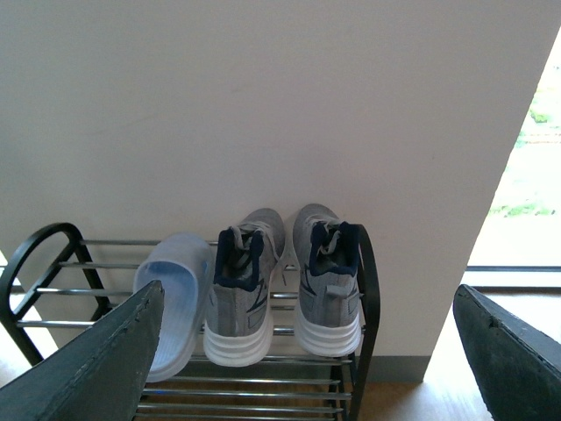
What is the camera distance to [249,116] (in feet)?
1.74

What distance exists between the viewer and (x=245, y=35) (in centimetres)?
47.2

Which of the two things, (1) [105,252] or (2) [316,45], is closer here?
(2) [316,45]

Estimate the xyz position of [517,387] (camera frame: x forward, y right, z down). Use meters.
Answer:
(0.076, 0.052, 0.038)

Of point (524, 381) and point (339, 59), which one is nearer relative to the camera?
point (524, 381)

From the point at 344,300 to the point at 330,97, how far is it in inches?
11.67

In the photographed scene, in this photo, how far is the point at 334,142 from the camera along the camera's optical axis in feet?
1.80

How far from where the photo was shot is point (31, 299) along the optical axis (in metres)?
0.55

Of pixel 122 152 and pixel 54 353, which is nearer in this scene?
pixel 54 353

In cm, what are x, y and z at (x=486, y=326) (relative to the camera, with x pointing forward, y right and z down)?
(8.4, 5.0, 2.7)

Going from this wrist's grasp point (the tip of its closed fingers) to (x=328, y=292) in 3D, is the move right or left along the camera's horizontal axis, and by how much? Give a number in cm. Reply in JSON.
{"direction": "right", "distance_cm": 4.4}

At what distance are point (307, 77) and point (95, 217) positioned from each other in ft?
1.46

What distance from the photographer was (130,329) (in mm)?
80

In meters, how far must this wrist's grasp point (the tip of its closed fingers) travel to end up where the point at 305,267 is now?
0.34

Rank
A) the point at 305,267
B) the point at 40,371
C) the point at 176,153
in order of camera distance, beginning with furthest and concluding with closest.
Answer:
the point at 176,153, the point at 305,267, the point at 40,371

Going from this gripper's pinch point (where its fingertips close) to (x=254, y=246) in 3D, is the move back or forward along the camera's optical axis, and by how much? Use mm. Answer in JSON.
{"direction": "forward", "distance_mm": 317}

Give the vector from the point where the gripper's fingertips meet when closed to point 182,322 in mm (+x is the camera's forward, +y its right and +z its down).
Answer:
(340, -132, 114)

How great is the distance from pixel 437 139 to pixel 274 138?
252mm

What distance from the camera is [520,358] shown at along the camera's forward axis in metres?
0.07

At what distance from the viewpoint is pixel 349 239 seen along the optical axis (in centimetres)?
40.6

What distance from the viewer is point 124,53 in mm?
491

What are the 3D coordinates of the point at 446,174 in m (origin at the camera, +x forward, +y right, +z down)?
(0.563, 0.268, -0.064)

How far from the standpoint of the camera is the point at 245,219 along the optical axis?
59.7 centimetres

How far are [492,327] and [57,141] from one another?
2.118 feet

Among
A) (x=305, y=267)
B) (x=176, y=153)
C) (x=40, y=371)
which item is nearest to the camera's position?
(x=40, y=371)

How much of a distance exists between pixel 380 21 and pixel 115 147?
0.44 meters

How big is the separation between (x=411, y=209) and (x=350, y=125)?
18.4 centimetres
